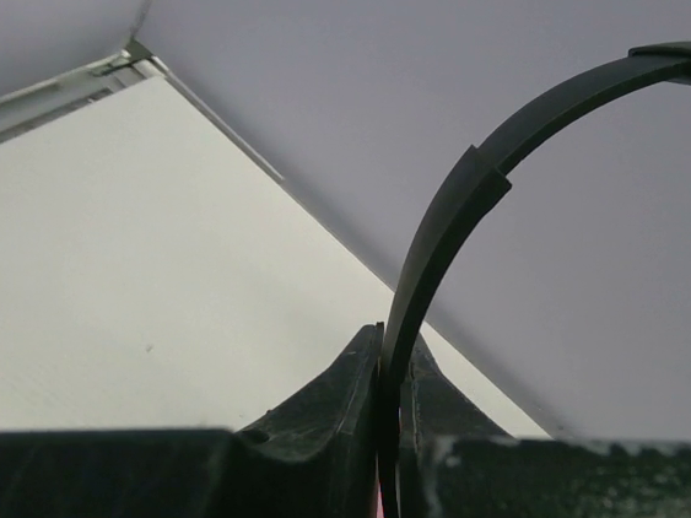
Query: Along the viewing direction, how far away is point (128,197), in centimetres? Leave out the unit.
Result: 49.9
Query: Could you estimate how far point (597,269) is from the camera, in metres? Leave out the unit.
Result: 0.518
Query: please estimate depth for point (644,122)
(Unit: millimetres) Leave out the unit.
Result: 421
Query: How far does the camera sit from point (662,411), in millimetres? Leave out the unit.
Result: 587
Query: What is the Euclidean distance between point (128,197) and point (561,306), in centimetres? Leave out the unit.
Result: 44.7
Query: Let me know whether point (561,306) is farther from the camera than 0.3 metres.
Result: Yes.
